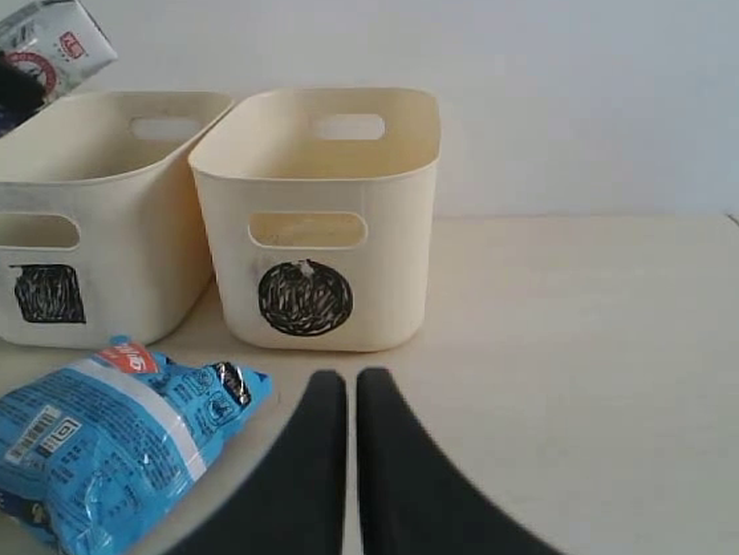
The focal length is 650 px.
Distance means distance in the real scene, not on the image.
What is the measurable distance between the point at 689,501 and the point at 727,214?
1.368 feet

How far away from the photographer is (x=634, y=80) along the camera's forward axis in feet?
2.016

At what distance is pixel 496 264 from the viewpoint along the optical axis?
1.992 feet

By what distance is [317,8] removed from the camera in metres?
0.585

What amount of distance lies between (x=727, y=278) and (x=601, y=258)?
0.102 m

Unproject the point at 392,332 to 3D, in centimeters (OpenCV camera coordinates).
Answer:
(1.7, 4.0, 48.6)

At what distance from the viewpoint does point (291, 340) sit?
19.15 inches

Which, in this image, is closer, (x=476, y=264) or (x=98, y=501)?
(x=98, y=501)

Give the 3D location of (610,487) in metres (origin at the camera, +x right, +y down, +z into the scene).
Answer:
(0.135, 0.117, 0.381)

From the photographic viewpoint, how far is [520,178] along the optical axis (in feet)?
2.205

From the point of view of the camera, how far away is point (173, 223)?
1.581ft

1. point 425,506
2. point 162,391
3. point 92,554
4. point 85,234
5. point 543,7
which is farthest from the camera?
point 543,7

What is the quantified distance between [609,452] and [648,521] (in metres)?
0.050

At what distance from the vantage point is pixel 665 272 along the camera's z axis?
0.588 meters

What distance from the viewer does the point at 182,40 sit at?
23.80 inches

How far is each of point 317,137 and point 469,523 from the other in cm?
59.5

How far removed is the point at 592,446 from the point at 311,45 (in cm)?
42.0

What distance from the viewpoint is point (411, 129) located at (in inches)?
23.67

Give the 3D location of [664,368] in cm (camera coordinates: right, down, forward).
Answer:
(20.6, 6.3, 47.1)

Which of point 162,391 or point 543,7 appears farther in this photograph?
point 543,7

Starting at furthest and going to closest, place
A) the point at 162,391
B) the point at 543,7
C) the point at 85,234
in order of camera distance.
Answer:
the point at 543,7
the point at 85,234
the point at 162,391

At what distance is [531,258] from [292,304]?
25.9 cm
